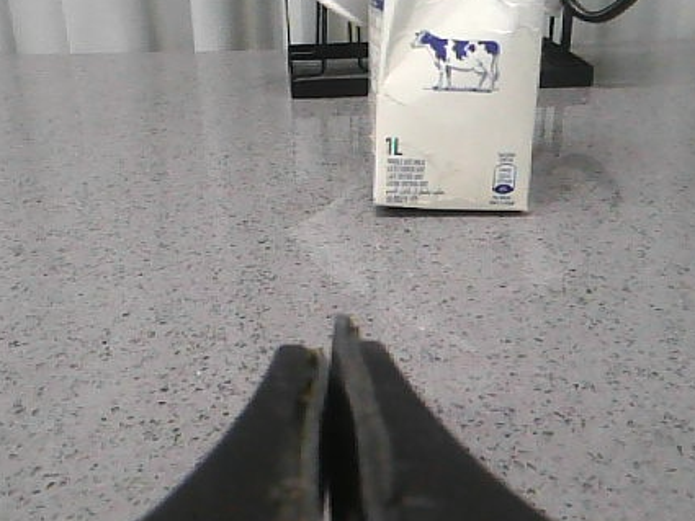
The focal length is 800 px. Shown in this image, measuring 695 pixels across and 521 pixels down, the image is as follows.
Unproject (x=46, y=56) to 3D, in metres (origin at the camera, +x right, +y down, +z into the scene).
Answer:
(-0.284, -0.193, 0.742)

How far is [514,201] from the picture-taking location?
378mm

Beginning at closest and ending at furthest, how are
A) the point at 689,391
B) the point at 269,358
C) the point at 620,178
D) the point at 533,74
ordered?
the point at 689,391 < the point at 269,358 < the point at 533,74 < the point at 620,178

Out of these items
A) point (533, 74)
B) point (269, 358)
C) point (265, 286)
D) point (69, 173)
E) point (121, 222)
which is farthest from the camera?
point (69, 173)

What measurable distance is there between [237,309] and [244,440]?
0.738 feet

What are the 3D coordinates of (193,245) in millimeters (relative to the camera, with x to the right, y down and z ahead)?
(-70, -7, 363)

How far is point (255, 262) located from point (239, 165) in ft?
0.415

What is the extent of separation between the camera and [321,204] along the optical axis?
1.320 ft

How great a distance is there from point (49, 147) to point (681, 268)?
0.370m

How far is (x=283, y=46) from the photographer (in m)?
0.769

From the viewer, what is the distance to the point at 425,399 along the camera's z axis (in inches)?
10.61

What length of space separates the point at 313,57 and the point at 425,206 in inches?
13.71

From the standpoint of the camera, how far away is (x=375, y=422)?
93mm

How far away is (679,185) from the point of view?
0.415 metres

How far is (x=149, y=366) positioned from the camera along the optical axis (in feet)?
0.909

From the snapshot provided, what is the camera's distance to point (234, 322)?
0.303m

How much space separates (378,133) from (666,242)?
13.4cm

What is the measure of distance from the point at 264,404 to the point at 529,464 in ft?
0.493

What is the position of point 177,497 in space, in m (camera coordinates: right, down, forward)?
(-0.016, 0.022, 0.076)

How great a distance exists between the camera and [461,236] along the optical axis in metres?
0.365

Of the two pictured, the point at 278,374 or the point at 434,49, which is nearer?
the point at 278,374

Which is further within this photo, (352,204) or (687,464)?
(352,204)

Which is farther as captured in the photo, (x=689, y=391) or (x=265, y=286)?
(x=265, y=286)
